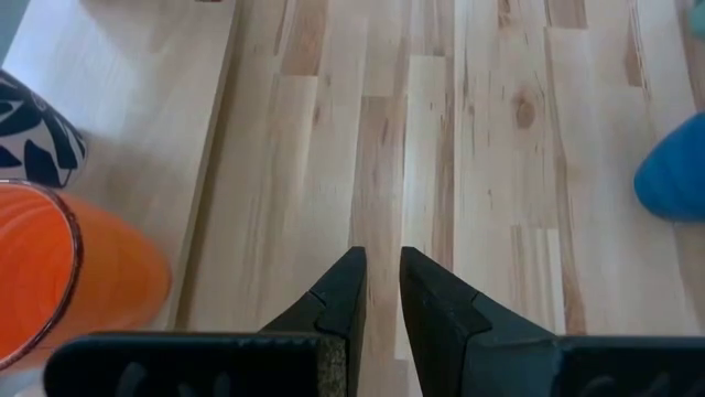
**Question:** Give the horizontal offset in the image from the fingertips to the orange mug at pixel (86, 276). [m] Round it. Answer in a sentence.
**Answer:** Measured sideways from the fingers, the position of the orange mug at pixel (86, 276) is 0.13 meters to the left.

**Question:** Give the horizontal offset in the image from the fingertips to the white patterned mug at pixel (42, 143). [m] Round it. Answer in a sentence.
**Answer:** Measured sideways from the fingers, the position of the white patterned mug at pixel (42, 143) is 0.23 meters to the left.

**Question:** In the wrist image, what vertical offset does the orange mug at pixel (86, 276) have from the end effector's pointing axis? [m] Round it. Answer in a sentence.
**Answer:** Looking through the wrist camera, the vertical separation between the gripper's forward line and the orange mug at pixel (86, 276) is 0.03 meters down.

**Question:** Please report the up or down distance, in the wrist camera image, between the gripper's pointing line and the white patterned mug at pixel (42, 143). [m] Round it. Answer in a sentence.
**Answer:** In the wrist view, the vertical jog that puts the tool tip in line with the white patterned mug at pixel (42, 143) is 0.01 meters up.

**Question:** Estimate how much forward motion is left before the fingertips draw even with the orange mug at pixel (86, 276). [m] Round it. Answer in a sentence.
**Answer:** Only counting the approach direction, the orange mug at pixel (86, 276) is forward of the fingertip plane by 0.04 meters.

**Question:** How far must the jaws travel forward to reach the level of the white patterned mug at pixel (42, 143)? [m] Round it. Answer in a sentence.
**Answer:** Along the tool axis, the white patterned mug at pixel (42, 143) sits beyond the tool tip by 0.15 meters.

